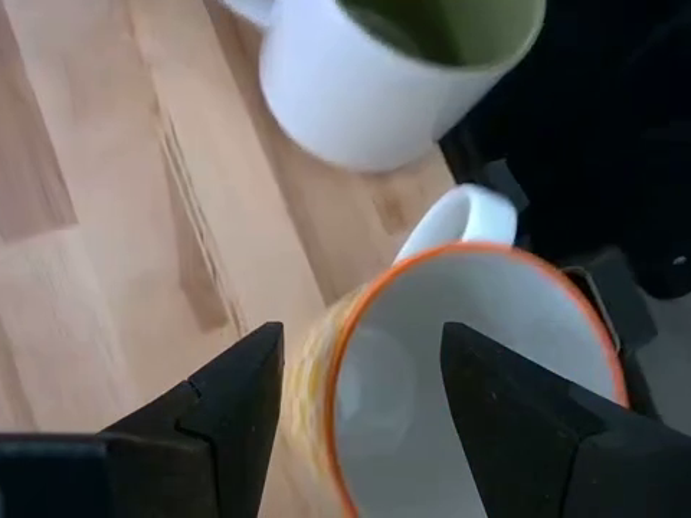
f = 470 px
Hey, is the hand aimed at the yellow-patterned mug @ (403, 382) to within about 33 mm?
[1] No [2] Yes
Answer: 1
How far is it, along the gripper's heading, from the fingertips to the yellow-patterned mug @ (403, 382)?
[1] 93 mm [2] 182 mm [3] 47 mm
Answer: 1
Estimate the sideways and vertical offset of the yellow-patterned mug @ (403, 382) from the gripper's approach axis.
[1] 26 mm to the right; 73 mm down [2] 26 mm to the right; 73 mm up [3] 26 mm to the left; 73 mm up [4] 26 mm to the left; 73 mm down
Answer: 1
